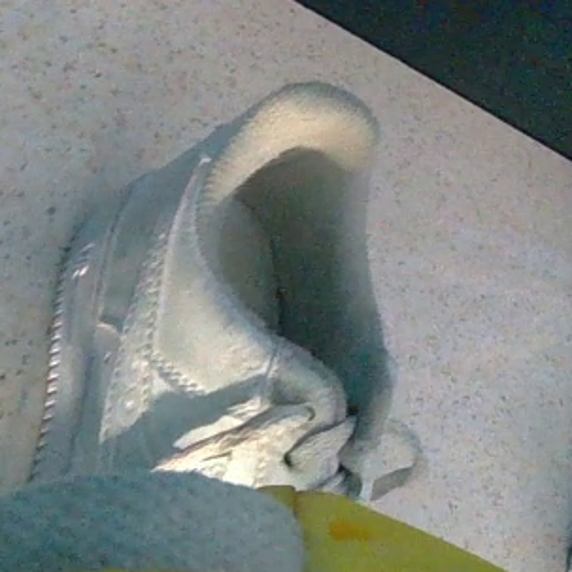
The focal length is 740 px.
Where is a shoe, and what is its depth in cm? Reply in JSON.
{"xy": [219, 350], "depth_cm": 19.9}
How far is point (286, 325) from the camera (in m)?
0.264
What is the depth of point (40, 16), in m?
0.326
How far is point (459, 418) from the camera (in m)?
0.414
